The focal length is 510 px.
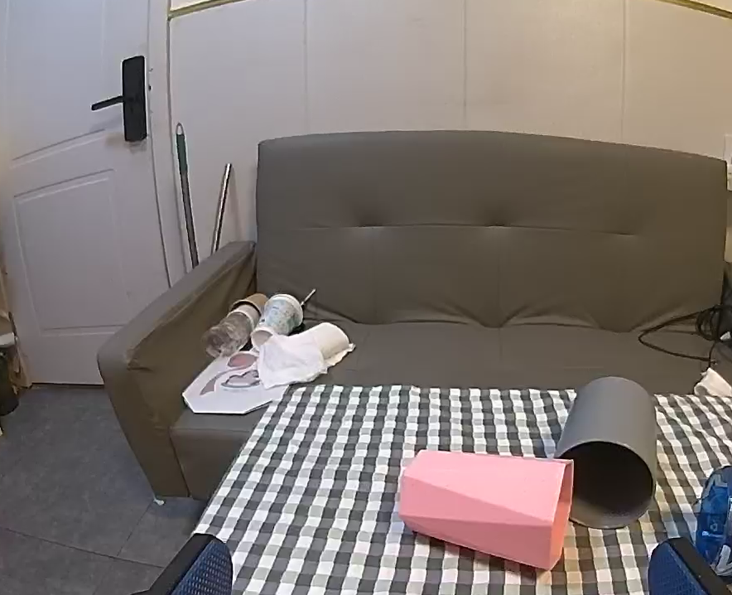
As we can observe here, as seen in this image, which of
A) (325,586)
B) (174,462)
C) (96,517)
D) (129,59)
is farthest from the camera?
(129,59)

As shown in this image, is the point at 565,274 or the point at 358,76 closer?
the point at 565,274

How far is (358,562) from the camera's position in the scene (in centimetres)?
27.6

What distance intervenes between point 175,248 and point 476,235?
2.817 ft

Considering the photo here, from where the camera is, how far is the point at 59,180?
4.695 ft

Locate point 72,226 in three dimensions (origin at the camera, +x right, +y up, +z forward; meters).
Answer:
(-0.965, 0.273, 1.475)

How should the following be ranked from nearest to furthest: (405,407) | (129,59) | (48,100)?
(405,407) < (129,59) < (48,100)

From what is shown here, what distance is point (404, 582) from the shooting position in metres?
0.258

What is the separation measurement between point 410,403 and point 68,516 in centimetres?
106.9

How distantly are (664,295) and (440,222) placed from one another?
0.563 metres

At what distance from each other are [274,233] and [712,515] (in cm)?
113.2

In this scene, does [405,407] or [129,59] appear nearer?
[405,407]

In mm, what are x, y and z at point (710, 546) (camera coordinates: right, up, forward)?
(196, -136, 216)

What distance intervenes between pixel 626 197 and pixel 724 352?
428mm

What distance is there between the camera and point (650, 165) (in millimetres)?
1045

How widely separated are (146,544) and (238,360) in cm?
45.3

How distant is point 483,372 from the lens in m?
0.935

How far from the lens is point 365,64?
3.906 ft

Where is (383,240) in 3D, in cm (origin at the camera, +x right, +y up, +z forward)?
(3.9, 13.2, 118.7)

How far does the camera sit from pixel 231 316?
110.5 centimetres

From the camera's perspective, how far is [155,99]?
4.257 feet

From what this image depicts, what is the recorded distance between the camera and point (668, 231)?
1.053m

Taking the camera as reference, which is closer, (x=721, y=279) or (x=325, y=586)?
(x=325, y=586)
